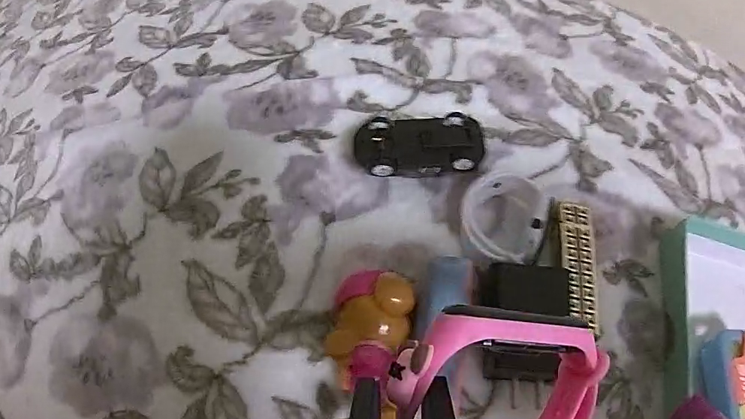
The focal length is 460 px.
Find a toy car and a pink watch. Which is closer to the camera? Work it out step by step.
Toy car: pixel (390, 148), depth ~ 24.5 cm
Pink watch: pixel (569, 408), depth ~ 12.2 cm
Compare the depths: 12.2 < 24.5
Closer: pink watch
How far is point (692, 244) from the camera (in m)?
0.243
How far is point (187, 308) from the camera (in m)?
0.219
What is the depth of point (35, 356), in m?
0.198
